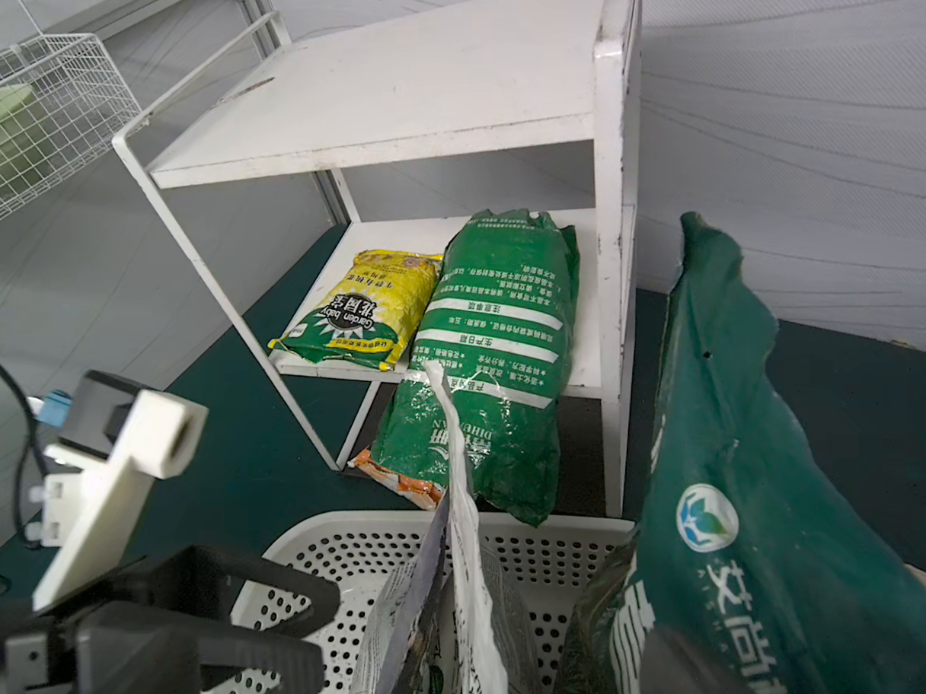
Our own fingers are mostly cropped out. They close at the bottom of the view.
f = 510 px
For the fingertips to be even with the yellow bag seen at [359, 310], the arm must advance 32 centimetres.
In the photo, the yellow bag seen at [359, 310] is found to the left of the gripper.
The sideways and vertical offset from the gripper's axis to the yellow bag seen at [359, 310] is 4 centimetres left and 5 centimetres down.
